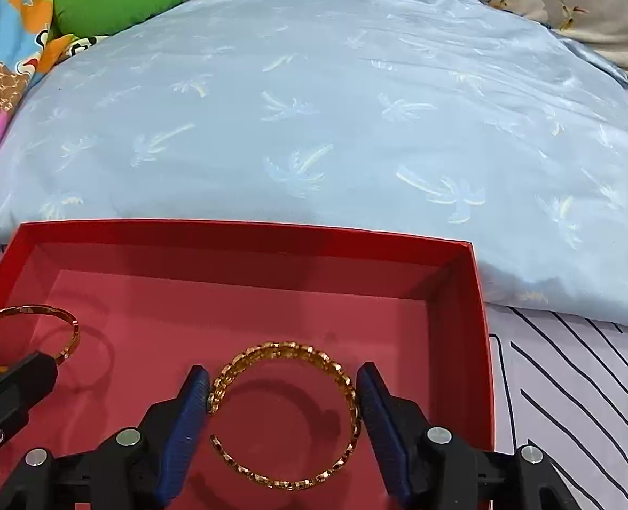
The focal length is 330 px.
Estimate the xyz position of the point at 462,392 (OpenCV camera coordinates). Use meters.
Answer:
(0.057, 0.050, 0.107)

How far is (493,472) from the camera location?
6.3cm

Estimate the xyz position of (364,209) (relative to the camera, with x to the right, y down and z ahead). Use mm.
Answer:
(25, -22, 158)

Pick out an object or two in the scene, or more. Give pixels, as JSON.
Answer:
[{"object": "open gold chain-link bangle", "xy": [290, 482]}, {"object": "thin bangle", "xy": [71, 343]}]

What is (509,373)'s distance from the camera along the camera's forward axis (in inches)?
5.40

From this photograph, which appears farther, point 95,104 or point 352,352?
point 95,104

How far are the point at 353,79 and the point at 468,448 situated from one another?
0.258 meters

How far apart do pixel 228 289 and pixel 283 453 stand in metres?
0.085

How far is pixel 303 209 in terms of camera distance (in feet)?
0.517

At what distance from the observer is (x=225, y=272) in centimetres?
15.7

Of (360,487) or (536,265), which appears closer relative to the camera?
(360,487)

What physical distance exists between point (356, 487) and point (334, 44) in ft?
1.208

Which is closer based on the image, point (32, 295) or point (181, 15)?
point (32, 295)

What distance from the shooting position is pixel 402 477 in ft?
0.210

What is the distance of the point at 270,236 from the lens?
0.444 ft

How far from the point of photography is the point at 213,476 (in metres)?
0.112

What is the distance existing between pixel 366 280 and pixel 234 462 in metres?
0.098

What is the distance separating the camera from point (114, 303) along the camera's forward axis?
0.528 ft
